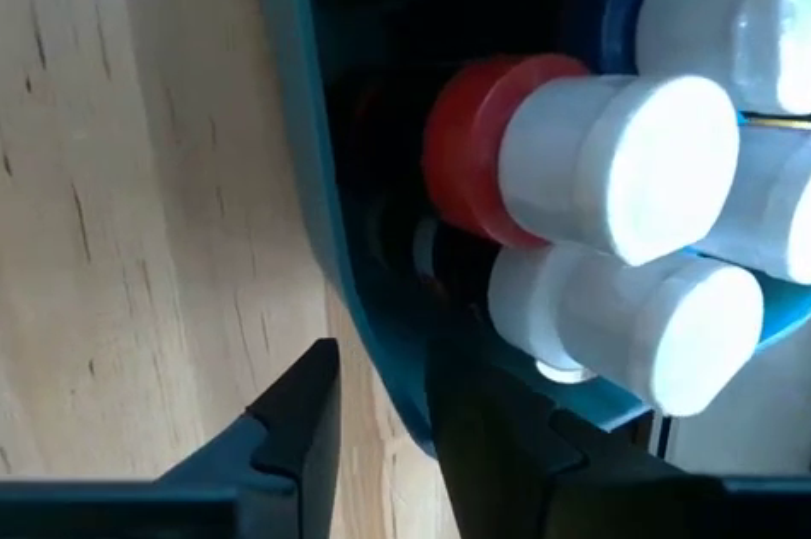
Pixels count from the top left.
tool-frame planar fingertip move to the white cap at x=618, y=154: Right: 2.5 centimetres; up: 4.4 centimetres.
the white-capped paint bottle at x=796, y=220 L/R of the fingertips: Right.
